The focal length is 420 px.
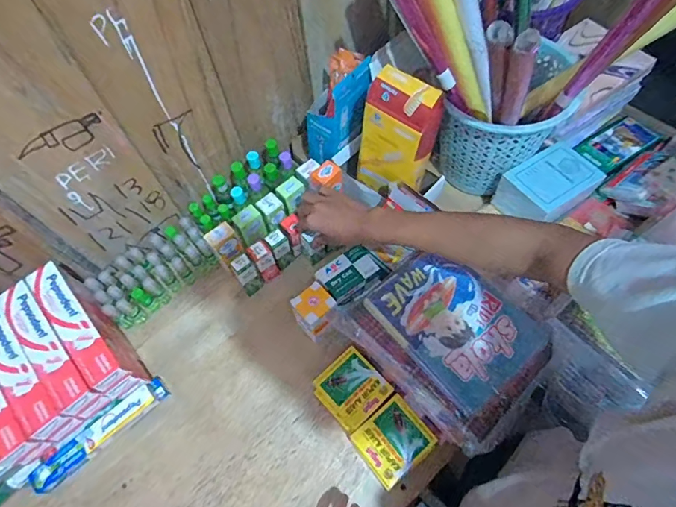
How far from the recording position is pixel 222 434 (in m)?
0.657

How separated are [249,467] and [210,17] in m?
0.681

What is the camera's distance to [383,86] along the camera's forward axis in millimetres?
623

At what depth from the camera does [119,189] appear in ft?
2.304

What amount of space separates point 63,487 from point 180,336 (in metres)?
0.267

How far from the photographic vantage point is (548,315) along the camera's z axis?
590mm

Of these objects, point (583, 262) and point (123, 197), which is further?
point (123, 197)

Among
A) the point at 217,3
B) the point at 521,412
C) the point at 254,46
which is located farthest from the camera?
the point at 254,46

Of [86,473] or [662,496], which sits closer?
[662,496]

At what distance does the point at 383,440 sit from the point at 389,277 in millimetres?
235

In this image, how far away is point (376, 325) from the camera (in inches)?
24.64

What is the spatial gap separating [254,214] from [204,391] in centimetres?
30.3

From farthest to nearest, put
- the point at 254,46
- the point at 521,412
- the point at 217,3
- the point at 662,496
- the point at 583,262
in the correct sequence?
the point at 254,46, the point at 217,3, the point at 521,412, the point at 583,262, the point at 662,496

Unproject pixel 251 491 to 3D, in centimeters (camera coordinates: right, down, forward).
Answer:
(-12.8, 35.5, 62.5)

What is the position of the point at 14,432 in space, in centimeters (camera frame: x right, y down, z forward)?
(-41.7, 23.2, 54.2)

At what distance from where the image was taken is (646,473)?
28.4 centimetres

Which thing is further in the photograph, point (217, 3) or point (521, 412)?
point (217, 3)

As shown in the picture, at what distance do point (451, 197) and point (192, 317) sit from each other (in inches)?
22.37

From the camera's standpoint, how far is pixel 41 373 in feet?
1.885

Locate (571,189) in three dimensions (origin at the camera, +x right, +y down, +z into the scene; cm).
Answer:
(40.7, -11.3, 73.4)

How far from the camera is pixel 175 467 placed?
2.113 ft

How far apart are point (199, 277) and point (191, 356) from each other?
14.9 centimetres

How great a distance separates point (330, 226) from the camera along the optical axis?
61.2 centimetres
